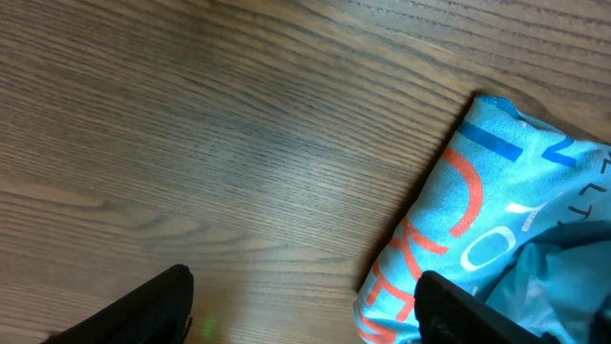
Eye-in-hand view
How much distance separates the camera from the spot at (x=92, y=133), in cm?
18.9
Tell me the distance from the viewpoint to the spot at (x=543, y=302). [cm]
19.6
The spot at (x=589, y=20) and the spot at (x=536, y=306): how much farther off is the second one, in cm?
4.7
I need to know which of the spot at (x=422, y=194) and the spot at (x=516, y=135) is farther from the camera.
spot at (x=422, y=194)
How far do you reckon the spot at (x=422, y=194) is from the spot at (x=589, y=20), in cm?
12.0
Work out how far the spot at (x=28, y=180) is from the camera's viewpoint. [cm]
20.8
